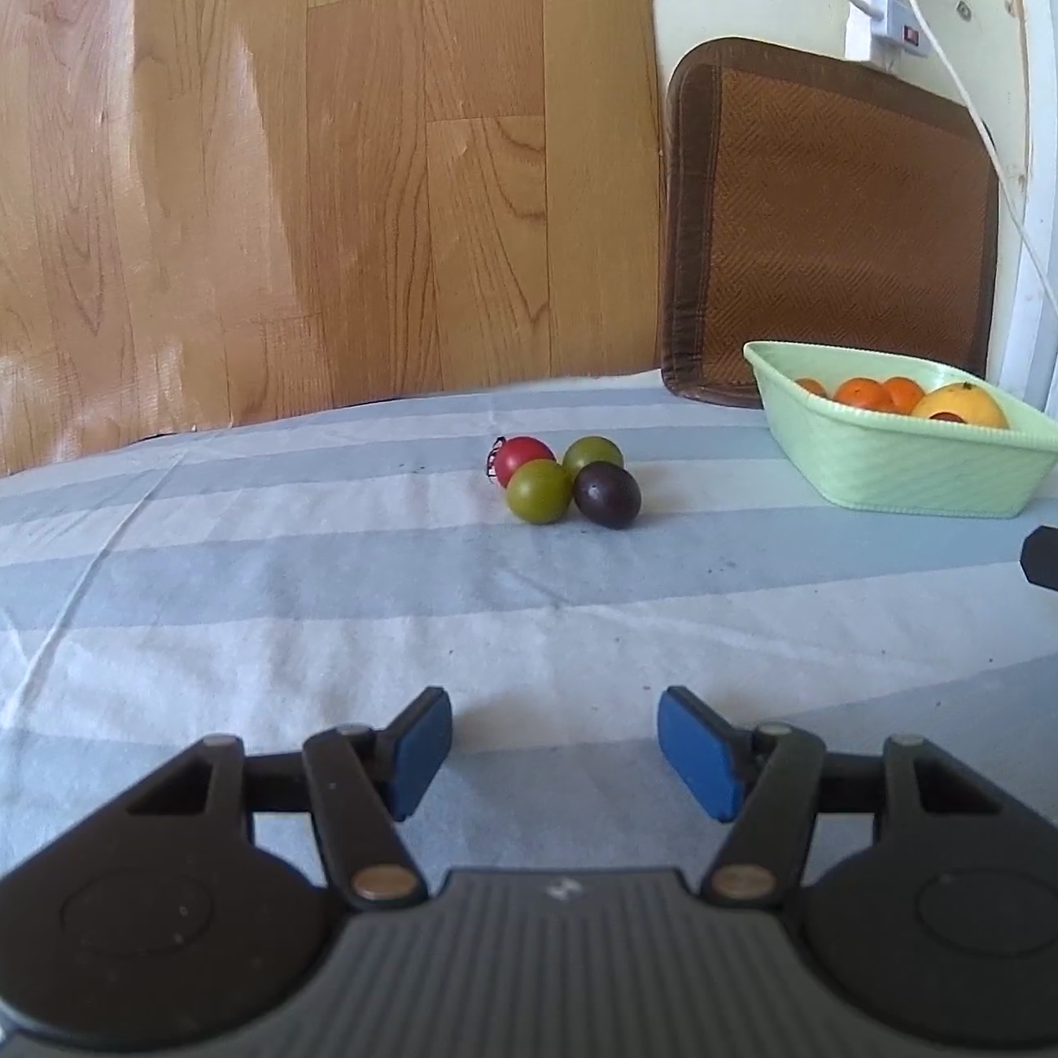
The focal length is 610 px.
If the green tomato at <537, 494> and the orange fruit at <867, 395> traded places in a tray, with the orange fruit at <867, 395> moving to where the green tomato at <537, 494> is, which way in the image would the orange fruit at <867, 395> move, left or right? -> left
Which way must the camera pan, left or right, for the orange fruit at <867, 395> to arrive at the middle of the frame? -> right
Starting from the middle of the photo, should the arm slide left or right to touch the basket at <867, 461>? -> right
